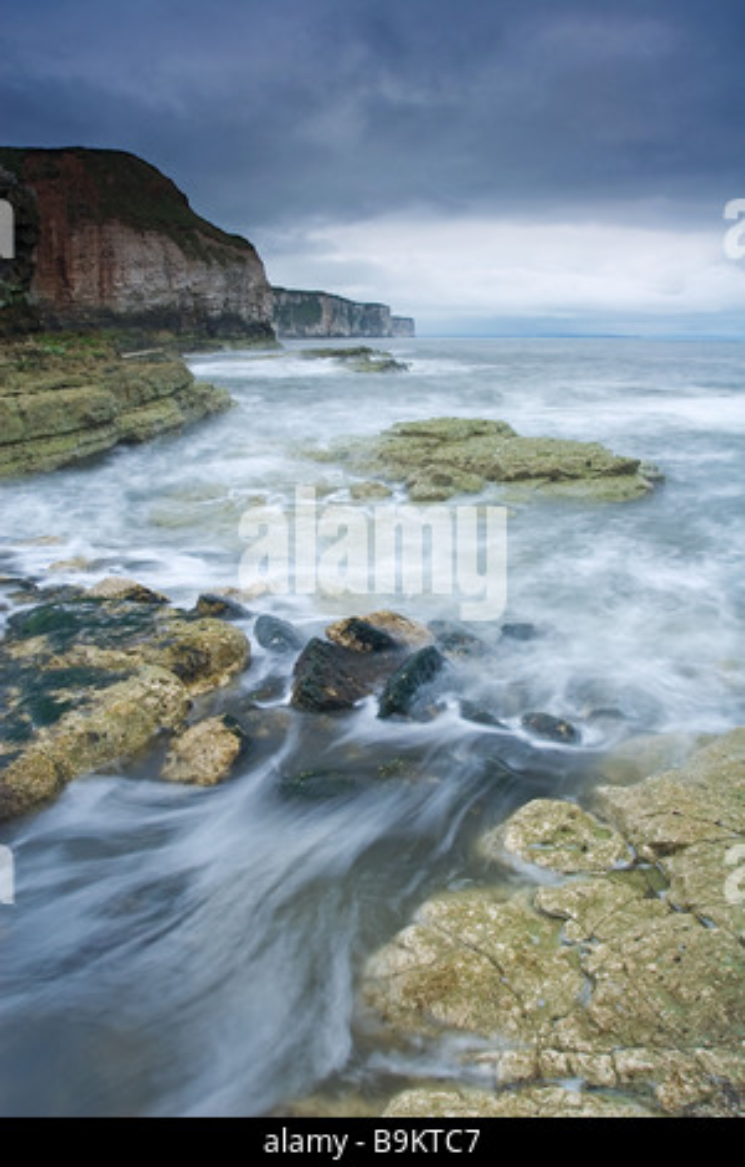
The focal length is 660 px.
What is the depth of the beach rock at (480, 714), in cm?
546.1
